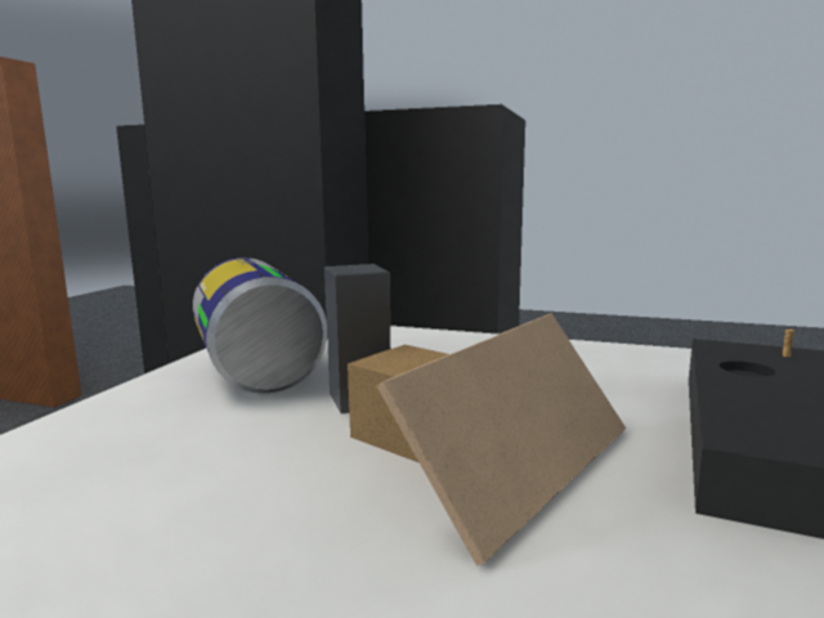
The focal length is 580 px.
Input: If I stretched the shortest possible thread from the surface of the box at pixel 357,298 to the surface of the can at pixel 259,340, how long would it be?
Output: 16 millimetres
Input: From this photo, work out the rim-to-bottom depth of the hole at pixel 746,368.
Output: 6 millimetres
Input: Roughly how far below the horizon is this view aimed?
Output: 13°
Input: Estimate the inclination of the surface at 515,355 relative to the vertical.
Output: 39°
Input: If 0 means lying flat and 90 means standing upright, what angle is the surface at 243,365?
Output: 90°
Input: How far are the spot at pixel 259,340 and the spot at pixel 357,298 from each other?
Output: 75 millimetres
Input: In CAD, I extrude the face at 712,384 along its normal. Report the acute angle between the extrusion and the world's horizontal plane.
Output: 90°
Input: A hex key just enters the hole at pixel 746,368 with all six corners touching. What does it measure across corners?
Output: 27 millimetres
